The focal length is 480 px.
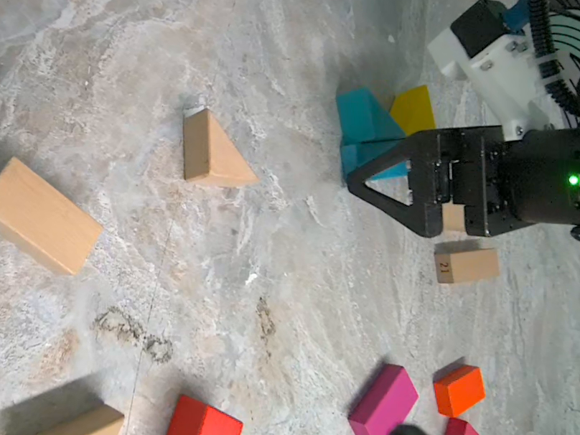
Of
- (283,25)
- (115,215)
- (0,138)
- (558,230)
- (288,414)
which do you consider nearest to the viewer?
(0,138)

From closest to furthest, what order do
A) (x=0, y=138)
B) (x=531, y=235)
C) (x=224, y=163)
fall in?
(x=0, y=138)
(x=224, y=163)
(x=531, y=235)

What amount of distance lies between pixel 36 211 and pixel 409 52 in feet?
1.286

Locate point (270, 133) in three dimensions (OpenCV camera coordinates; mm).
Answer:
(-17, -59, 367)

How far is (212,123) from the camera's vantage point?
29.8 centimetres

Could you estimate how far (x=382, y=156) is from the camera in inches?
15.59

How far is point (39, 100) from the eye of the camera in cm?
24.4

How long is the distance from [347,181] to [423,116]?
3.68 inches

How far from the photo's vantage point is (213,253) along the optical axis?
32.2 cm

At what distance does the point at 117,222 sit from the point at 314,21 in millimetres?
240

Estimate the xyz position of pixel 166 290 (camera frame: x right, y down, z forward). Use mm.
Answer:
(-76, 43, 295)

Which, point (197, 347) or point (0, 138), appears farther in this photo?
point (197, 347)

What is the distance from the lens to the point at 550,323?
618mm

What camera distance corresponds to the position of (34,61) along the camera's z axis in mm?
243

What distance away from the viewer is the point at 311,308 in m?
0.380

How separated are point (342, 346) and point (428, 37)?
302mm

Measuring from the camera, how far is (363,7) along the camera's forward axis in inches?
18.03

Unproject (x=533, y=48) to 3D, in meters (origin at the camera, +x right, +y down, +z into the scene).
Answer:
(0.157, -0.110, 0.383)

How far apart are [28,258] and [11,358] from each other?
4.8cm

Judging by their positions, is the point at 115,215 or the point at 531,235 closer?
the point at 115,215

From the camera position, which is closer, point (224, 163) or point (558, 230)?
point (224, 163)

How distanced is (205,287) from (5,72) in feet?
0.574

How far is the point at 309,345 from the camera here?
0.375 meters
